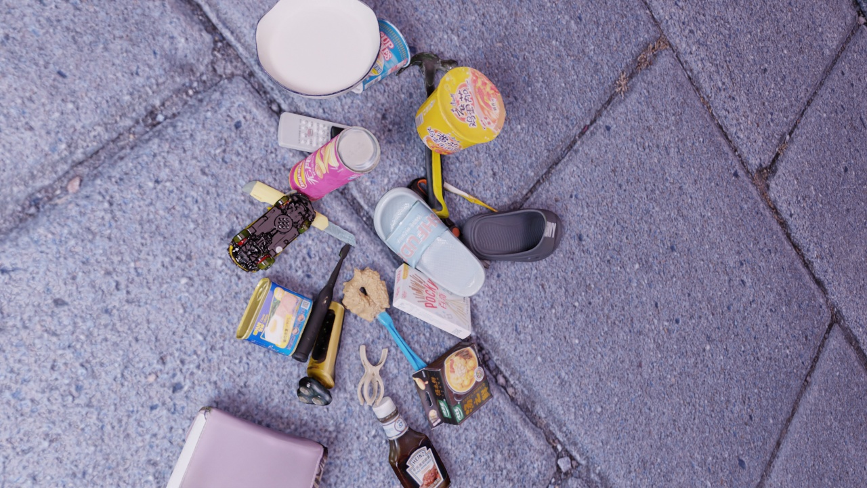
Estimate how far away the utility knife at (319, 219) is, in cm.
103.2
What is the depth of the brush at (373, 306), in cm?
108.4
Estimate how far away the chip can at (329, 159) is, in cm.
96.4
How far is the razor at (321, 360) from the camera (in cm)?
100.5
